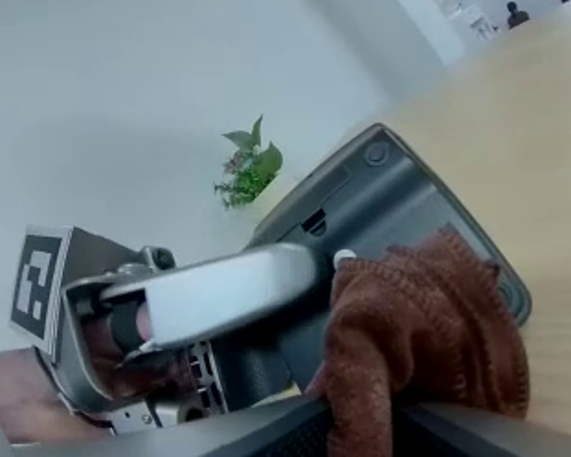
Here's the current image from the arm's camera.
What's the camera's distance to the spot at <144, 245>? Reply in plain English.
It's 63.8 centimetres away.
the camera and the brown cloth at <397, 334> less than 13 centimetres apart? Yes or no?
Yes
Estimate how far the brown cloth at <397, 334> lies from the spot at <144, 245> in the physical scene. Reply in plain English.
Somewhere around 66.0 centimetres.
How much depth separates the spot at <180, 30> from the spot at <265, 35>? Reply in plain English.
13.9 centimetres behind.
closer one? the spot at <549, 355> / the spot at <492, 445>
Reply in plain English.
The spot at <492, 445> is nearer the lens.
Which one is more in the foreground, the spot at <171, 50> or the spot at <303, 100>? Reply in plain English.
Going with the spot at <171, 50>.
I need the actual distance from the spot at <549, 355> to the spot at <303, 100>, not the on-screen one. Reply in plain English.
roughly 100.5 centimetres
